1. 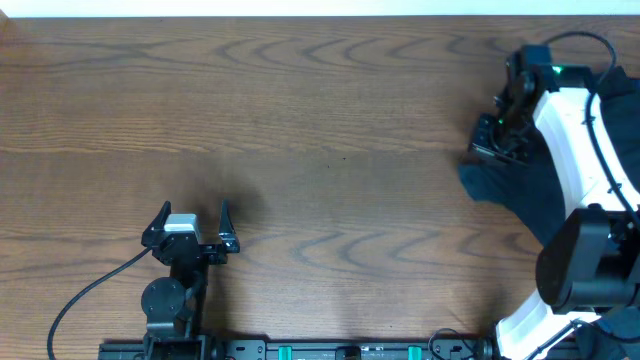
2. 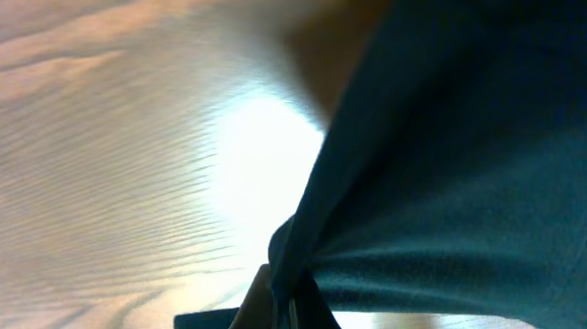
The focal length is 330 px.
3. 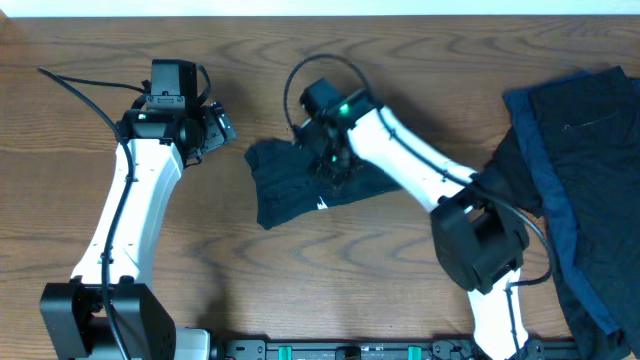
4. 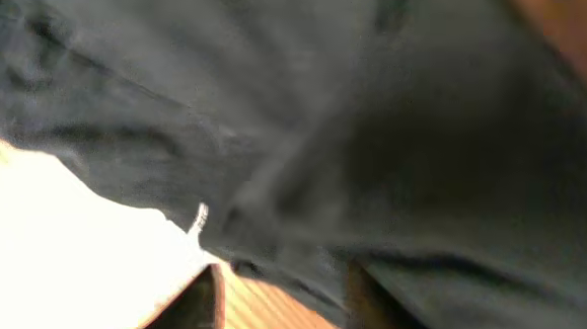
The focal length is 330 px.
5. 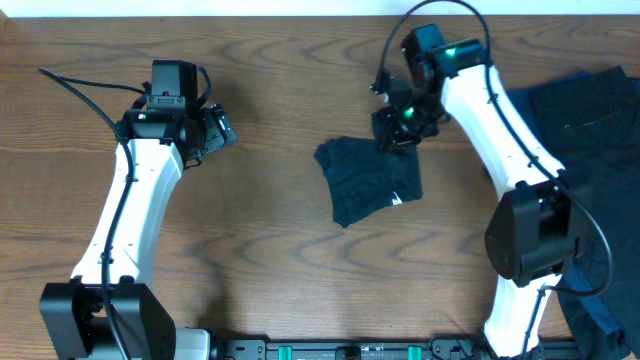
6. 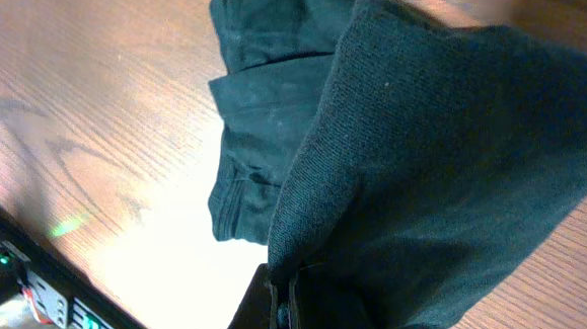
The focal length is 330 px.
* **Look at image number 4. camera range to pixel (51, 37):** 12.8 centimeters
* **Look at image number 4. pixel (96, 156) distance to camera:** 13.3 centimeters
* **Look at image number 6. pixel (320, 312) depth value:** 6.4 centimeters
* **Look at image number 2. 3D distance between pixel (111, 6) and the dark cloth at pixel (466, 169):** 21.9 centimeters
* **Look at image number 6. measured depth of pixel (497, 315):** 20.7 centimeters
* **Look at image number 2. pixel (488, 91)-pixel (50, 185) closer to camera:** Pixel (488, 91)
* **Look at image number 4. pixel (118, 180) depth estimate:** 13.6 centimeters
